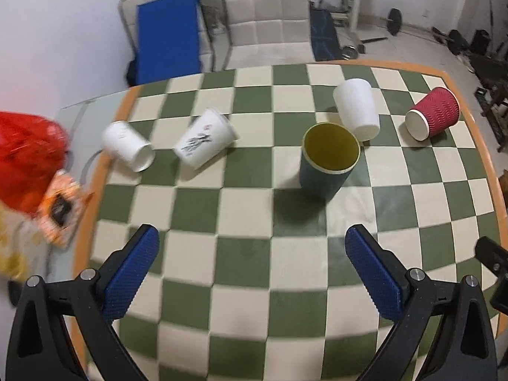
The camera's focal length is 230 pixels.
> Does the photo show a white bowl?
nope
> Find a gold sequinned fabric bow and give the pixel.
I can't see the gold sequinned fabric bow here.
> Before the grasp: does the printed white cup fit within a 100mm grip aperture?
yep
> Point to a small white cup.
column 127, row 145
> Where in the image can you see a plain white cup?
column 357, row 108
